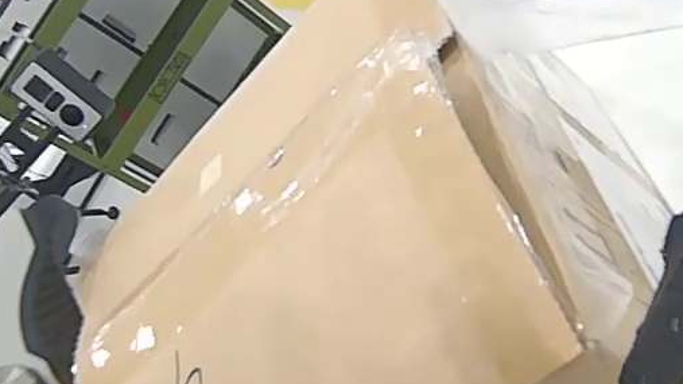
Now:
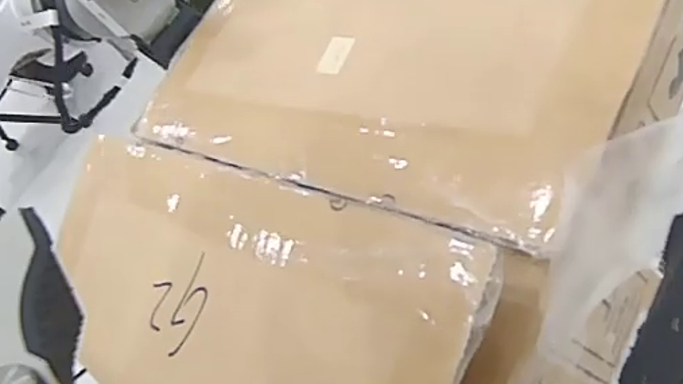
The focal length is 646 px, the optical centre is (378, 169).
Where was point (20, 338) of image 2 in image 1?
on the gripper
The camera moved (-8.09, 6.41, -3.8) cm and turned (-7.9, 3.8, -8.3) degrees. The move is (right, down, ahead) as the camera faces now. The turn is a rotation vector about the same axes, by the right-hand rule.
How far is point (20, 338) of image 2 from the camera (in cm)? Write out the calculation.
Same point in image 1: it moves with the camera, so can't triangulate
Estimated depth ≈ 8.8 cm
